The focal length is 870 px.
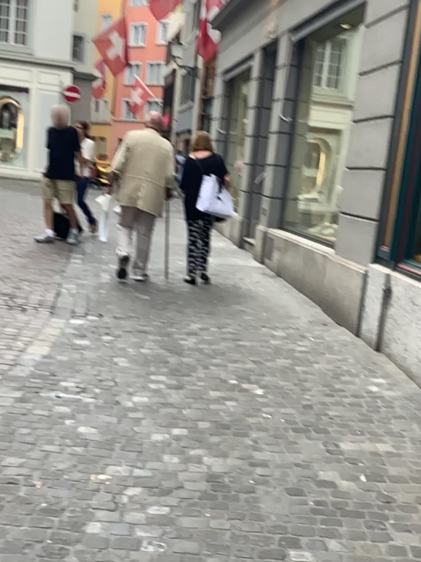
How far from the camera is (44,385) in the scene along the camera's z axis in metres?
4.70

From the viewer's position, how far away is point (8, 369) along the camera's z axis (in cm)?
490

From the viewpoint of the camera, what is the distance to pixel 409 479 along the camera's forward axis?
3832 mm

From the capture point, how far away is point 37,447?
12.5 feet

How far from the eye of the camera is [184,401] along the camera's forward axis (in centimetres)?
471

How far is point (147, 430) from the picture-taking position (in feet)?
13.8

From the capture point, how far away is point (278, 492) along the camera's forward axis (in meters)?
3.58

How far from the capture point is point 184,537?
10.1 feet

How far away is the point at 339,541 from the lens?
124 inches
